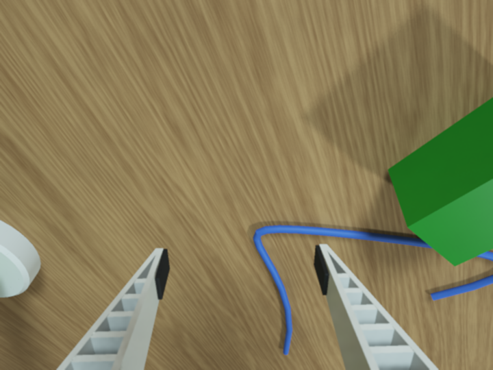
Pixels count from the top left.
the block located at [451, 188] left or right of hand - Right.
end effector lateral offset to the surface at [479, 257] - 16.4cm right.
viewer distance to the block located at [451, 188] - 17.1cm.
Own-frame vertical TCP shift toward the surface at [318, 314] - Down.
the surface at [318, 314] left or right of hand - Right.
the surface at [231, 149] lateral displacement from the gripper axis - 0.5cm left.
